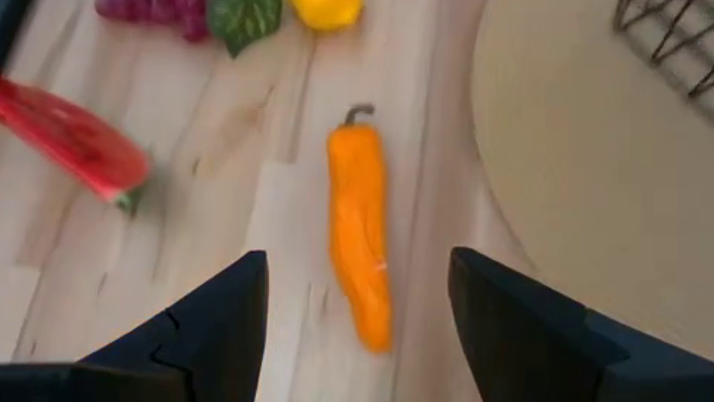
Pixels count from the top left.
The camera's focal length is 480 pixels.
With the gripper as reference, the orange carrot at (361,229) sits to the right.
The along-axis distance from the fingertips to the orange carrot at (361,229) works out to 137 mm.
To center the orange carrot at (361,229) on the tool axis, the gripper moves 15 mm to the right and 53 mm down.
